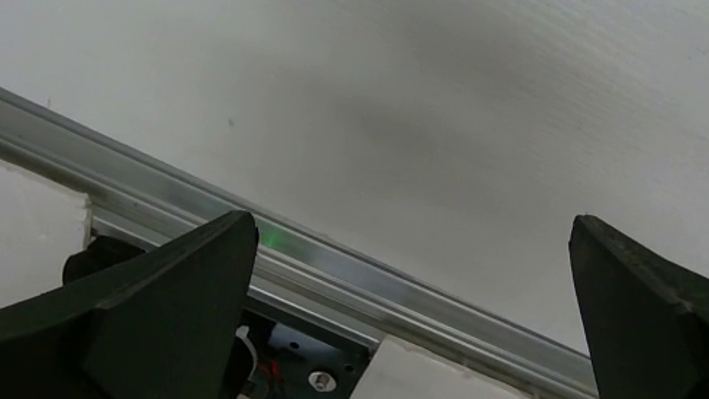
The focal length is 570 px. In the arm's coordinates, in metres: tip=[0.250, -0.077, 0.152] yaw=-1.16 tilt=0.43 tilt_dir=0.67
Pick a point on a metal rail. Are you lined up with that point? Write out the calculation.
Metal rail: at (145, 200)
Where the gripper would land: (456, 64)
Offset right in the image ≈ -0.197 m
Offset up in the image ≈ -0.100 m
Image right, in the arm's axes = (cos(yaw), sin(yaw)) = (cos(-1.16), sin(-1.16)) = (0.399, -0.917)
Image up, in the arm's axes = (-sin(yaw), cos(yaw)) = (0.917, 0.399)
Move = offset right * image right + offset up * image up = -0.197 * (0.399, -0.917) + (-0.100) * (0.917, 0.399) = (-0.170, 0.141) m
Goal = tip + move = (0.250, -0.077) + (-0.170, 0.141) = (0.080, 0.064) m
Length of the move = sqrt((-0.170)^2 + 0.141^2) = 0.221 m
Lined up (within 0.02 m)? 0.221 >= 0.02, so no
